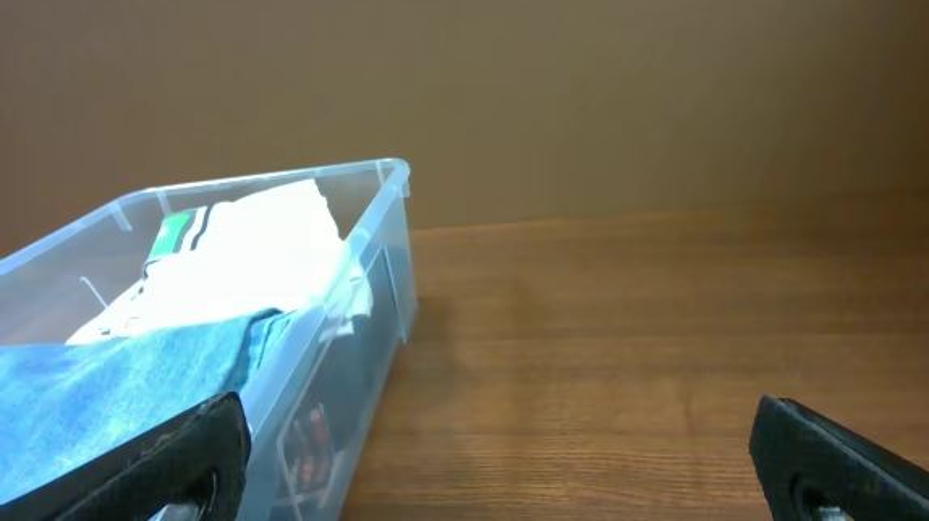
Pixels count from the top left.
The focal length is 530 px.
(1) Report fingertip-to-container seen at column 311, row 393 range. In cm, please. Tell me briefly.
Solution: Estimated at 19.9cm.
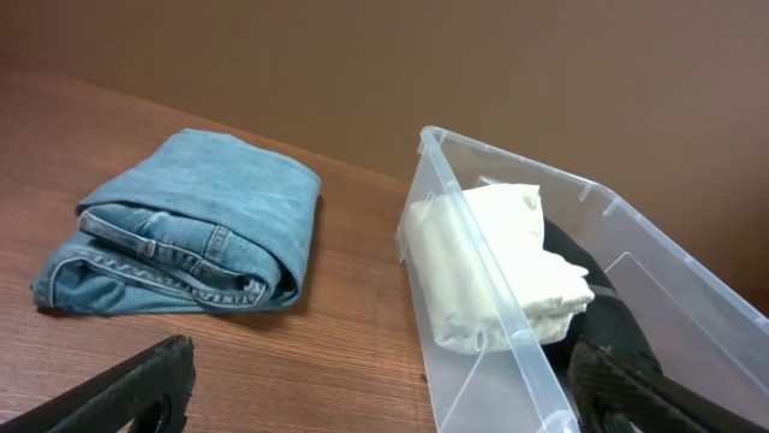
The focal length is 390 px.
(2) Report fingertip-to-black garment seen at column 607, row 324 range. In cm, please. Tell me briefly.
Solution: Estimated at 31.1cm.
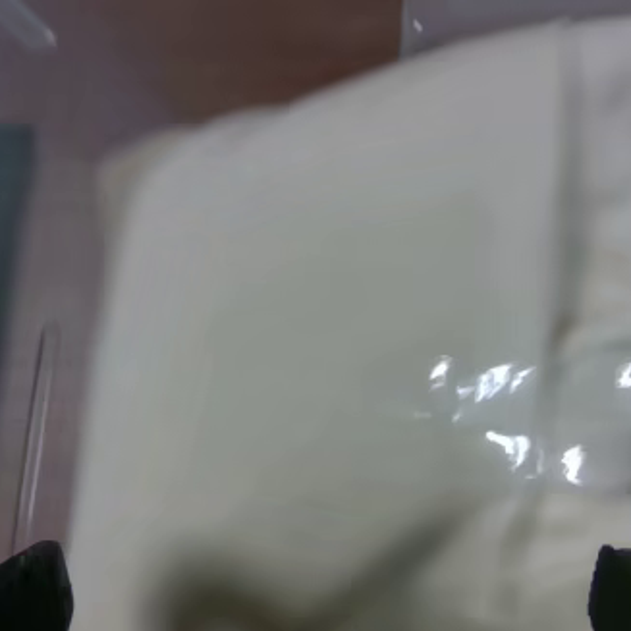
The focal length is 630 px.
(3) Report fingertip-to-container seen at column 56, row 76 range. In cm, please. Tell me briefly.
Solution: Estimated at 27.9cm.
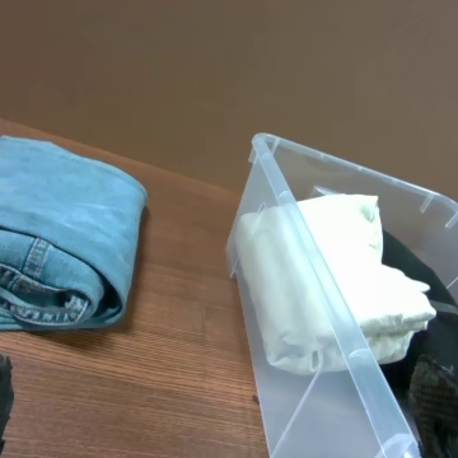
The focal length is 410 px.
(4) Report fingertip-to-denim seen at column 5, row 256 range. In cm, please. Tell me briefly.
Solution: Estimated at 23.6cm.
